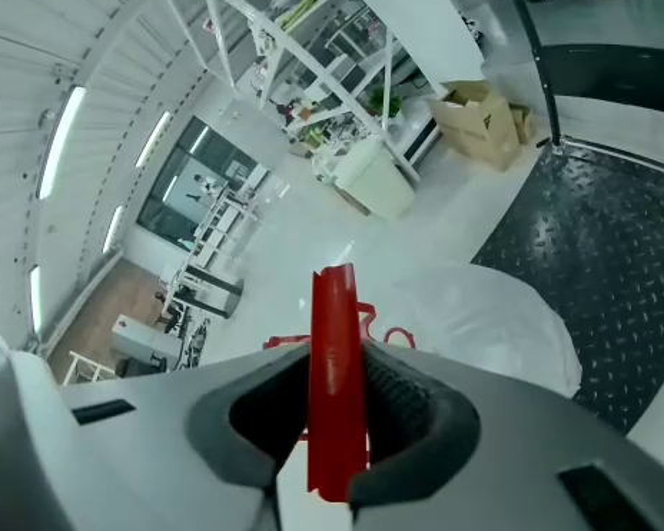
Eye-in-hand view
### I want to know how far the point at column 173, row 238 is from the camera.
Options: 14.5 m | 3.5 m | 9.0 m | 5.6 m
5.6 m

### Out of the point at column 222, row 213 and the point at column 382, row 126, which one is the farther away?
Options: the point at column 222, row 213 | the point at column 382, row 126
the point at column 222, row 213

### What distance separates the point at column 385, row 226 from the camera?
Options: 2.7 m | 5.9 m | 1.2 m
1.2 m

